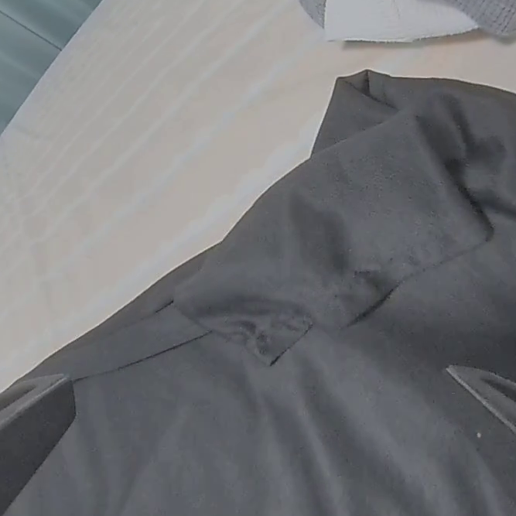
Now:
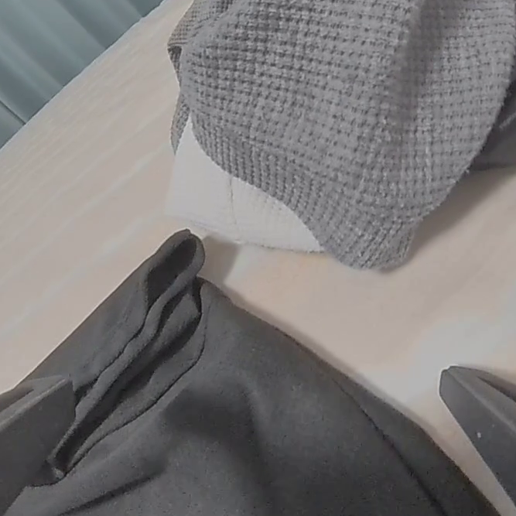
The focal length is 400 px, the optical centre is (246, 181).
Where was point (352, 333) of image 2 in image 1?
[498, 77]
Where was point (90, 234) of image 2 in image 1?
[228, 86]
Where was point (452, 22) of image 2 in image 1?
out of view
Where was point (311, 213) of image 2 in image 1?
[468, 1]
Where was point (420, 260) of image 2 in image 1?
out of view
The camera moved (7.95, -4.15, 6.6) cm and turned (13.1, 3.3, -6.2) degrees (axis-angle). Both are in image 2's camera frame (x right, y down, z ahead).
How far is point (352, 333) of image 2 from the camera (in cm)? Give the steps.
Match in image 1: (498, 77)
Lens distortion: too large to triangulate
Depth by eye ≈ 11.2 cm
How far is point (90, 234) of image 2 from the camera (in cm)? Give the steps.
Match in image 1: (228, 86)
Lens distortion: too large to triangulate
Depth by eye ≈ 26.6 cm
